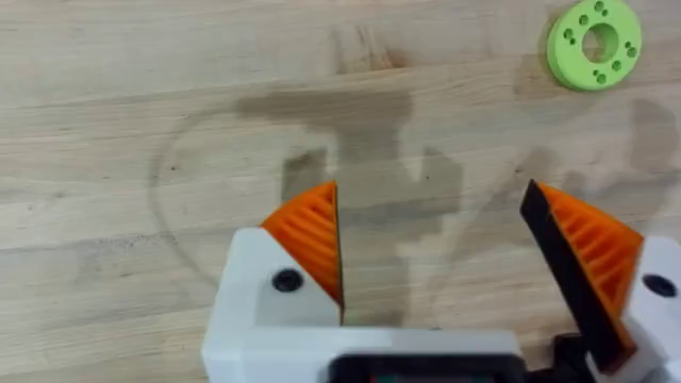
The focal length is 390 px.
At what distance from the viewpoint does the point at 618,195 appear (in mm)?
430

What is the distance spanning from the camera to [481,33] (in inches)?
16.00

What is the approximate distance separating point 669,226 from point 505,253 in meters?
0.192

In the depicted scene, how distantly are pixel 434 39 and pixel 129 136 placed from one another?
1.078 ft

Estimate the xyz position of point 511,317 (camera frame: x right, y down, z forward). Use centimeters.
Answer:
(19.5, 13.7, 43.4)

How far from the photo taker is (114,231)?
1.308 ft

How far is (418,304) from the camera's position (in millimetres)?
427

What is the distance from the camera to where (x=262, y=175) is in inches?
15.91

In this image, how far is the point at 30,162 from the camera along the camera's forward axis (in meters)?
0.388

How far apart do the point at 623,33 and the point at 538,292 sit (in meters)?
0.282

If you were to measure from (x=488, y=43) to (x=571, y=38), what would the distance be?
80 millimetres

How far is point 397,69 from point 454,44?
0.218 feet

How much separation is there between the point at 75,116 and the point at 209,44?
15.2 centimetres

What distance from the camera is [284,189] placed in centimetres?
40.7

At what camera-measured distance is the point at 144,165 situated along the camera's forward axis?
0.395 m

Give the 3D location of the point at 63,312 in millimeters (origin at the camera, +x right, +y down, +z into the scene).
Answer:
(-285, 122, 403)

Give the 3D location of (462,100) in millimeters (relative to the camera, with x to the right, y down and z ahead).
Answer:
(132, -101, 411)

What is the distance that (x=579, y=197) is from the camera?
0.428m
